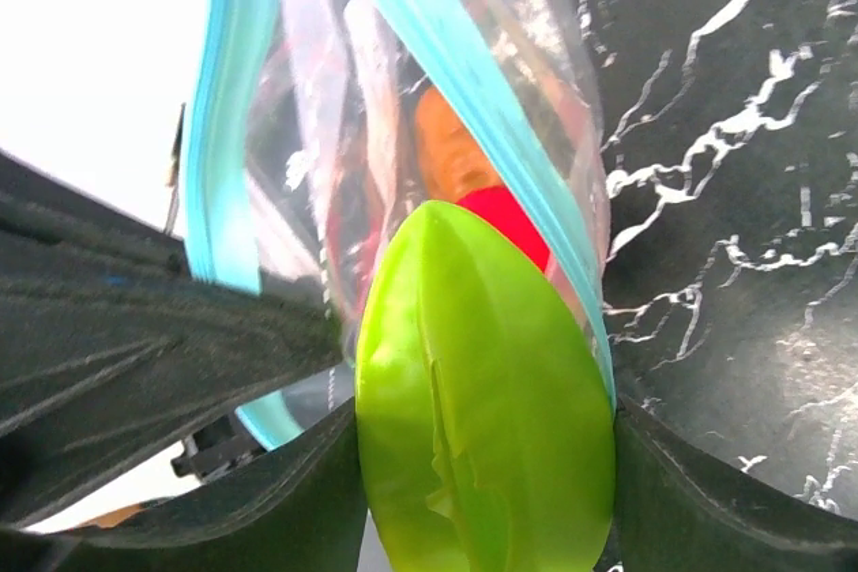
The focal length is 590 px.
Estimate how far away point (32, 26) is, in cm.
43.6
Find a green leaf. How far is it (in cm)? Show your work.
Pixel: (480, 395)
Endpoints: (359, 419), (611, 409)
Span in the image = sqrt((611 - 359)^2 + (419 - 409)^2) = 252 px
True span: about 5.4 cm
Depth = focal length * true span / span in the image = 590 * 5.4 / 252 = 12.6 cm
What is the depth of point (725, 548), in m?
0.069
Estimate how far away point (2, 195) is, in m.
0.103
